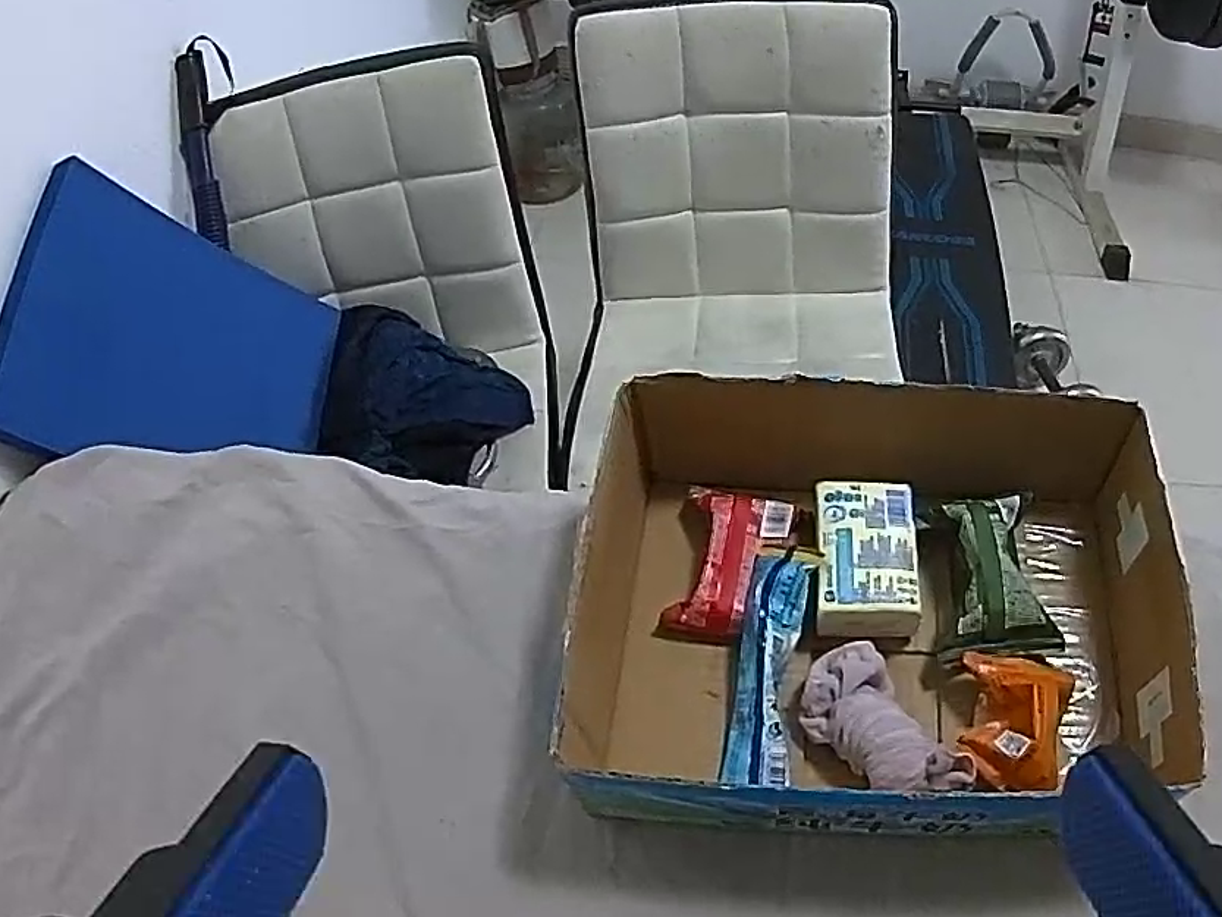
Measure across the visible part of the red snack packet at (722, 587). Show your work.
Physical size ≈ 9.3 cm
Edges: (710, 639), (746, 494)
Size in the image = √((746 − 710)² + (639 − 494)²) = 149 px
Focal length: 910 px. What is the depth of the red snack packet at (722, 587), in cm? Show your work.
Distance from the camera = focal length × physical size ÷ size in the image = 910 × 9.3 ÷ 149 = 56.8 cm
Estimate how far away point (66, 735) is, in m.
0.501
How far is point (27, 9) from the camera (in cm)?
58.0
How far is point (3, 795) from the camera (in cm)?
47.0
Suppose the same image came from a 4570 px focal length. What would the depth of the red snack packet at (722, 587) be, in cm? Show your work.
Distance from the camera = focal length × physical size ÷ size in the image = 4570 × 9.3 ÷ 149 = 285.2 cm
